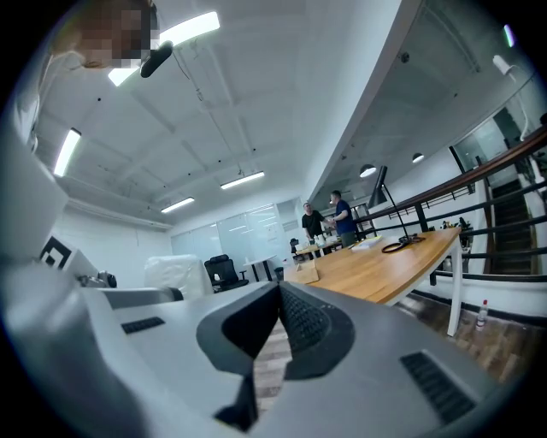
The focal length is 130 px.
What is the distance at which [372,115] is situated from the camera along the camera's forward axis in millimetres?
2592

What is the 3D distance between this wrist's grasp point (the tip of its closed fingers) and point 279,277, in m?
3.982

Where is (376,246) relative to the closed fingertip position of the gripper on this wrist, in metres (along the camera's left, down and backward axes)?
(-0.780, 0.169, -0.731)

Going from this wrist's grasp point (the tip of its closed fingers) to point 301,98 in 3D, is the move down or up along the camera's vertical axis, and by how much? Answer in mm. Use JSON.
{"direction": "up", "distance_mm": 2524}

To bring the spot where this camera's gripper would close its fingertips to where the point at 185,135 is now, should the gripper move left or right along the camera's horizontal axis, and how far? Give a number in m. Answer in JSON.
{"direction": "left", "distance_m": 2.020}

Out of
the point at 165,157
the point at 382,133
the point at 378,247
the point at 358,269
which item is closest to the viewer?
the point at 358,269

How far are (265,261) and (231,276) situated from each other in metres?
0.972

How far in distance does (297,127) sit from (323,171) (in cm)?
144.6

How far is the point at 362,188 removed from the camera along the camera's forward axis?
19.400 feet

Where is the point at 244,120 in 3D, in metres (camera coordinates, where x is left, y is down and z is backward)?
(0.701, -2.190, -2.448)

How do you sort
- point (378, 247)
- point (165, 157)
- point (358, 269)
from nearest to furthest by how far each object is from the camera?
point (358, 269), point (378, 247), point (165, 157)

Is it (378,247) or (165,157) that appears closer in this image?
(378,247)

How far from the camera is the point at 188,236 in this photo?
4.371 meters

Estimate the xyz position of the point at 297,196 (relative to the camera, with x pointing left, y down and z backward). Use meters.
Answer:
(-0.715, -0.744, -4.365)

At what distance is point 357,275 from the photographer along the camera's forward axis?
1.730 ft

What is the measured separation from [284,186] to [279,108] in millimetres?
2483

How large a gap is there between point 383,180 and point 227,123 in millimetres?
3085

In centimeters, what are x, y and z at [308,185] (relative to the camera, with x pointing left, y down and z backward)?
(-97.3, -97.3, -371.0)

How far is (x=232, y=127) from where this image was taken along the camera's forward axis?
2550 mm

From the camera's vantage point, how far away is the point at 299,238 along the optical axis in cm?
632.9

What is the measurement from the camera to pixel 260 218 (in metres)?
4.307

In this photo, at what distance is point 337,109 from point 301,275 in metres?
2.067

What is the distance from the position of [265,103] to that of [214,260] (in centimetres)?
387.0

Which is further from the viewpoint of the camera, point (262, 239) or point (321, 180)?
point (262, 239)

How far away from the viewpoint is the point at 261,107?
2247mm

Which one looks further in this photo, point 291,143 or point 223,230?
point 223,230

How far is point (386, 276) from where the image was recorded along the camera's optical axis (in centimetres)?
38.7
